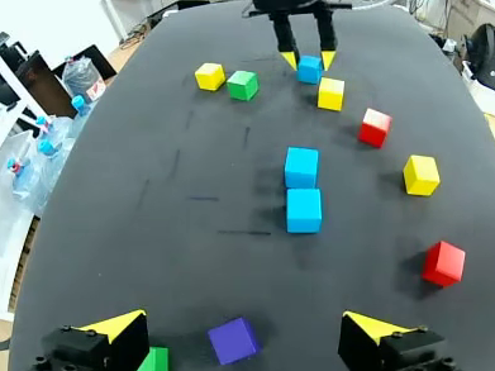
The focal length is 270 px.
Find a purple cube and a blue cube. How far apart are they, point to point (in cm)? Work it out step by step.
Purple cube: at (234, 342), depth: about 18.8 cm
Blue cube: at (304, 215), depth: about 22.3 cm
Difference across the image: about 11.3 cm
Depth difference = 22.3 - 18.8 = 3.5 cm
Distance = sqrt(difference across the image^2 + depth difference^2) = sqrt(11.3^2 + 3.5^2) = 11.8 cm
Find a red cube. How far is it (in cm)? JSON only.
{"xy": [446, 257], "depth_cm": 18.3}
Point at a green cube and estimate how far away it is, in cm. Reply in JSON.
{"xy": [243, 85], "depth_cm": 31.8}
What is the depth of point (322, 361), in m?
0.195
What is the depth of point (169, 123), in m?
0.349
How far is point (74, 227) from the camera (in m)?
0.300
